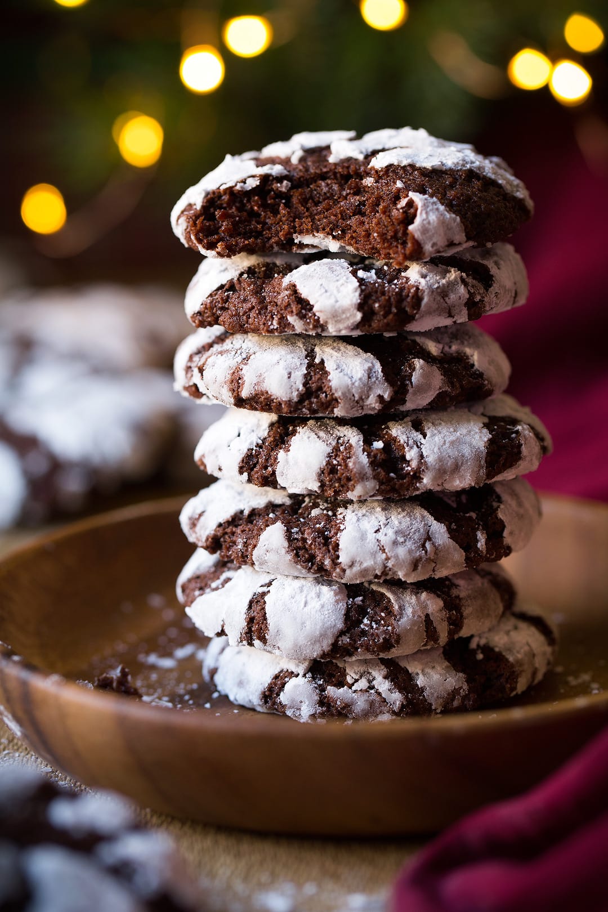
(1) The stack of chocolate cookie located at (359, 429) is how far from the camera?
Solution: 26.7 centimetres.
(2) The chocolate cookie in foreground located at (352, 198) is how far from the camera?
Solution: 26.1 centimetres.
(3) How long would the chocolate cookie in foreground located at (352, 198) be if I held it up to a ruler?
Solution: Best guess, 6.3 centimetres.
(4) Estimate the physical length of the stack of chocolate cookie located at (359, 429) from the picture.
Solution: Around 10.5 centimetres, longest side.
(5) how wide would u say the stack of chocolate cookie located at (359, 429) is
Solution: Somewhere near 6.1 centimetres.
